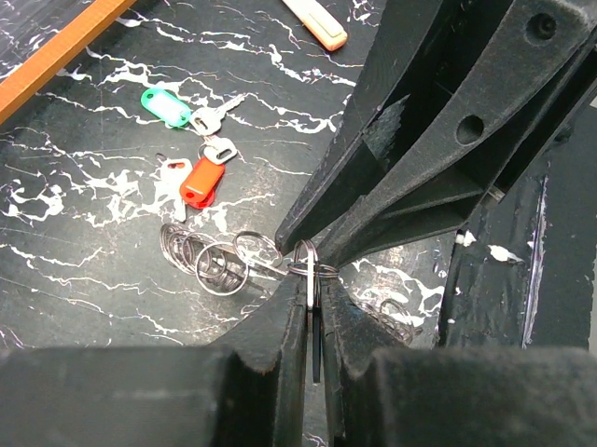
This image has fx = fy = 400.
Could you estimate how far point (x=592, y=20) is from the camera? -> 93mm
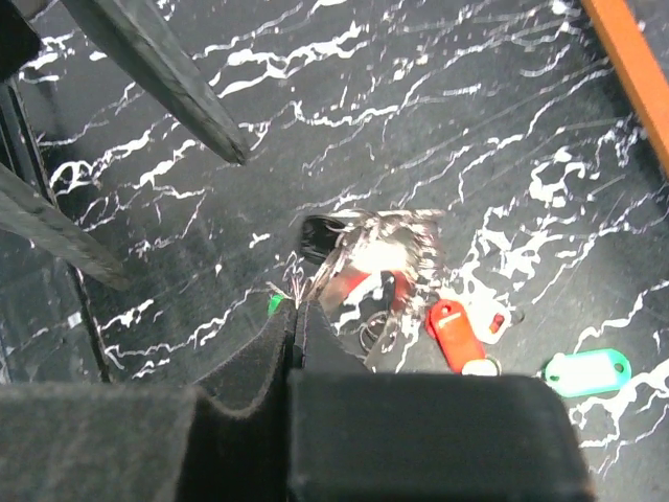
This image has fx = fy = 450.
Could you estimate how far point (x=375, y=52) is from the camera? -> 354mm
